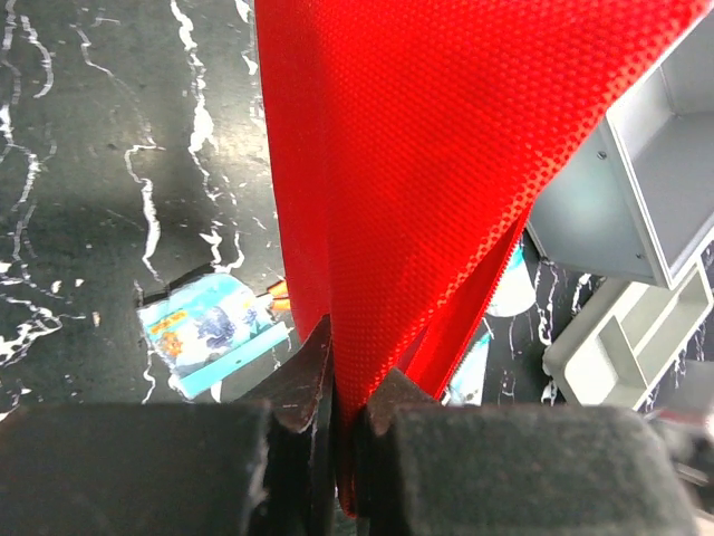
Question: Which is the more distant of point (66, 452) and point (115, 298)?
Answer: point (115, 298)

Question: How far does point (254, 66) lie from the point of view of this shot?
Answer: 283 millimetres

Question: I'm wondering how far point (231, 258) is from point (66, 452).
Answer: 273 millimetres

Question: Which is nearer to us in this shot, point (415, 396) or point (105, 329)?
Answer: point (415, 396)

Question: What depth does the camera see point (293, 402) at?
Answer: 77 millimetres

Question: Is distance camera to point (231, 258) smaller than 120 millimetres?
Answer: no

